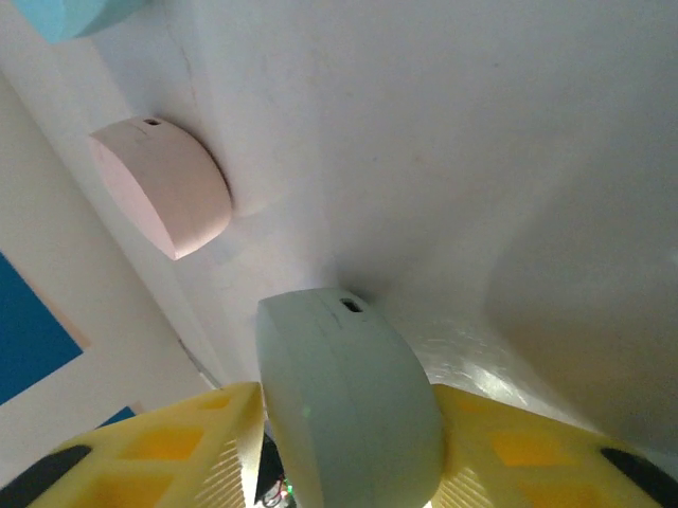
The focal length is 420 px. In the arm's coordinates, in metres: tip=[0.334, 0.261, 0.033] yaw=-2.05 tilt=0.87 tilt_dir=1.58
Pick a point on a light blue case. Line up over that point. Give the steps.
Light blue case: at (59, 20)
Going straight down, the gripper lands at: (342, 403)
Offset right in the image: about -0.081 m
Offset up in the image: about 0.063 m
Image right, in the arm's axes = (cos(yaw), sin(yaw)) = (cos(-2.05), sin(-2.05)) = (-0.461, -0.887)
Image up, in the arm's axes = (-sin(yaw), cos(yaw)) = (0.887, -0.461)
Move = offset right * image right + offset up * image up = -0.081 * (-0.461, -0.887) + 0.063 * (0.887, -0.461) = (0.093, 0.043) m
New position = tip + move = (0.334, 0.261) + (0.093, 0.043) = (0.427, 0.304) m
Distance to move = sqrt(0.093^2 + 0.043^2) = 0.102 m
Lined up to begin with (within 0.02 m)? 0.102 >= 0.02, so no
